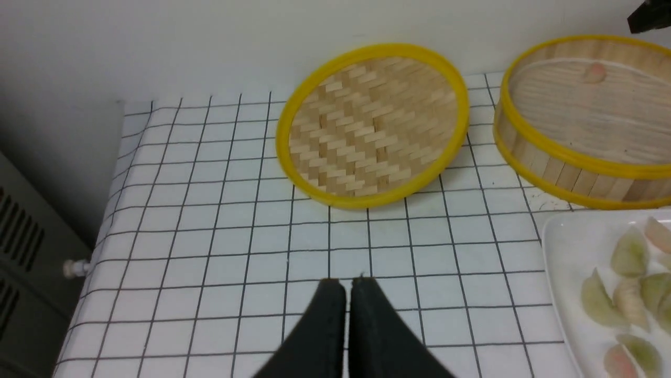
distance camera the plate at (564,246)
[m] Format: JSON -> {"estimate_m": 0.519}
Which of these two is further from the camera: the surface at (34,222), the surface at (488,264)? Format: JSON -> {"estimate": "surface at (34,222)"}
Does the surface at (83,81) lie farther from the camera than the surface at (492,198)? Format: JSON -> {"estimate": true}
What's the z-distance of the surface at (178,94) from the camera? [m] Format: JSON -> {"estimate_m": 0.764}
